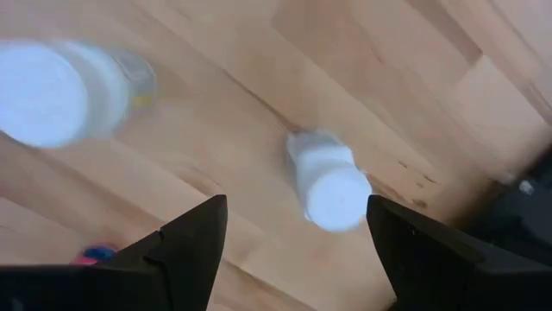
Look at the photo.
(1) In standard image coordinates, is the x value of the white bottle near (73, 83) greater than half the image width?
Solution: No.
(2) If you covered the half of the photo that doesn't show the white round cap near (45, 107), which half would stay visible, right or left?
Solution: Left.
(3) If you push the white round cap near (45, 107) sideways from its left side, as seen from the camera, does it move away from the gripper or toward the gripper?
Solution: Toward the gripper.
